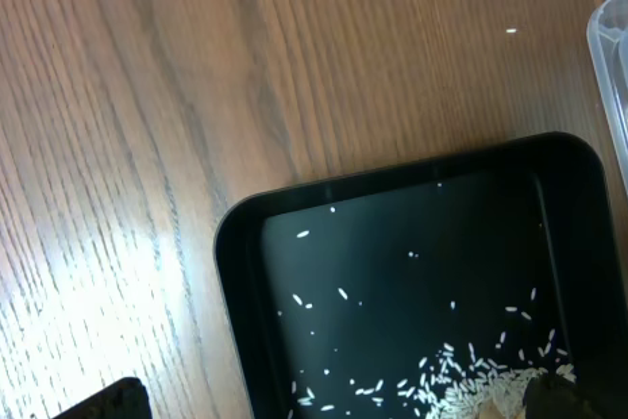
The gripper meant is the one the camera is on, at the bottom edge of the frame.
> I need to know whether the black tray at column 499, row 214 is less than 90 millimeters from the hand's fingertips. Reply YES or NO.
NO
